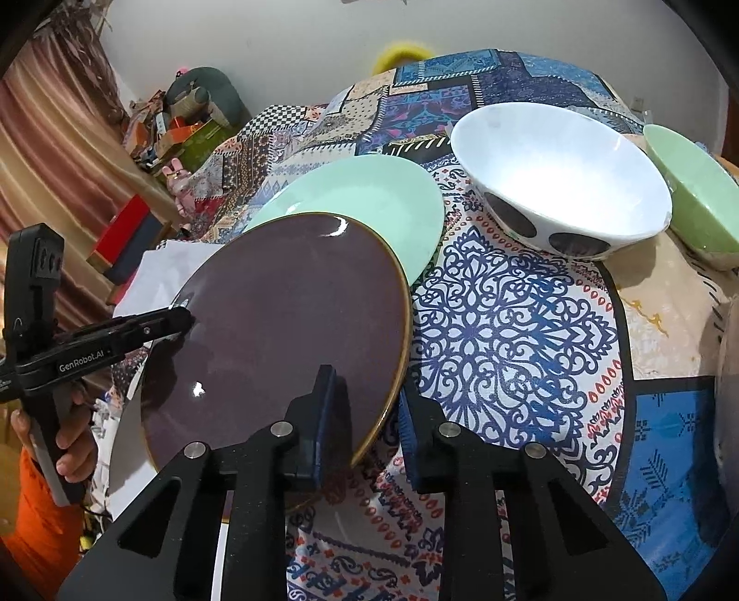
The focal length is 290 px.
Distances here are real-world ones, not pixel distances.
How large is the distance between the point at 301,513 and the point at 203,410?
83mm

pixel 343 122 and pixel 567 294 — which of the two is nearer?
pixel 567 294

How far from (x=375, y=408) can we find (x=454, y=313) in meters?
0.060

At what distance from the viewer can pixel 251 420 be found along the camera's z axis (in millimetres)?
130

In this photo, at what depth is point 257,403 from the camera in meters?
0.135

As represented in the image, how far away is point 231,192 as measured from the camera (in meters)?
0.773

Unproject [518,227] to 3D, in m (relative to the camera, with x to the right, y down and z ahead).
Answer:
(0.080, -0.041, 0.125)

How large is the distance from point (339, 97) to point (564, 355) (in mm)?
781

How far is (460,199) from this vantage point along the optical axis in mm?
175

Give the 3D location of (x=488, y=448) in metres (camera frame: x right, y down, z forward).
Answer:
(0.037, 0.040, 0.069)

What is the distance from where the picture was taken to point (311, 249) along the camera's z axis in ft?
0.552

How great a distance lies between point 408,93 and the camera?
1.572 ft

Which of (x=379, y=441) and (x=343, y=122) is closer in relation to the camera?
(x=379, y=441)

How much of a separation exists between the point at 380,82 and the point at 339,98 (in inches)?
4.97

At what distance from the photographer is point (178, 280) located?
1.834ft

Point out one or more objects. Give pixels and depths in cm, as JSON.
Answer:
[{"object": "mint plate", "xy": [365, 204], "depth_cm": 22.6}]

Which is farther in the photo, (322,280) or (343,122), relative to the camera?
(343,122)

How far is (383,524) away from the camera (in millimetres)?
99
